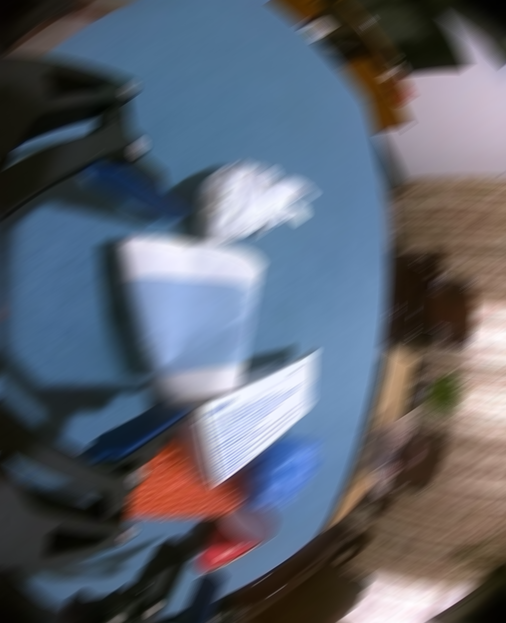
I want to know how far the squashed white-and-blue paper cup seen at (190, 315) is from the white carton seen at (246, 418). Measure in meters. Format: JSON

{"result_m": 0.071}

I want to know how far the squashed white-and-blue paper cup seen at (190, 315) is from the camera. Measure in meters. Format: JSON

{"result_m": 0.112}

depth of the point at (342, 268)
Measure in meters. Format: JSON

{"result_m": 0.286}

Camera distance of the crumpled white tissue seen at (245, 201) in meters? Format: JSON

{"result_m": 0.126}

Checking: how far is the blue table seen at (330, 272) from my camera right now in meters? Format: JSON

{"result_m": 0.264}

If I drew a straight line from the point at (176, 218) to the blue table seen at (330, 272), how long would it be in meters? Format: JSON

{"result_m": 0.202}

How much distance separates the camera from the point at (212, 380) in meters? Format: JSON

{"result_m": 0.117}

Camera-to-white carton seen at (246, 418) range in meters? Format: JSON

{"result_m": 0.135}

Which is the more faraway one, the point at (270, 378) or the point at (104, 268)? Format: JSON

{"result": "point at (270, 378)"}

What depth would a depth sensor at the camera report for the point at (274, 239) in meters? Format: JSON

{"result_m": 0.197}

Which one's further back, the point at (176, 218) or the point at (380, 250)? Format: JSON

{"result": "point at (380, 250)"}

